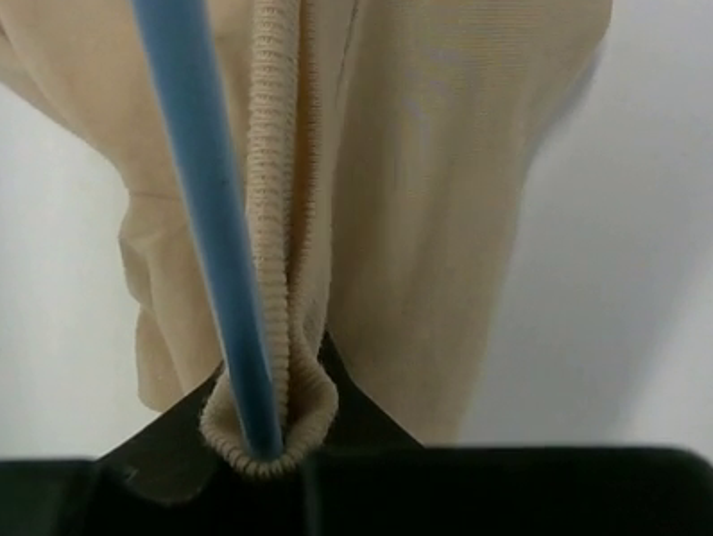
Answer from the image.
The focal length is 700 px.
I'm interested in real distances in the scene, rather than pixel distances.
Quick check: how far is pixel 276,384 from pixel 215,420? No need to be exact.
roughly 1 cm
Give me the depth of pixel 276,384. No need to be exact.
roughly 9 cm
Note to self: check how much farther pixel 425,386 is from the camera than pixel 285,379. No need to be exact.
roughly 12 cm
how far away is pixel 457,411 from pixel 688,171
No need to be exact.
roughly 10 cm
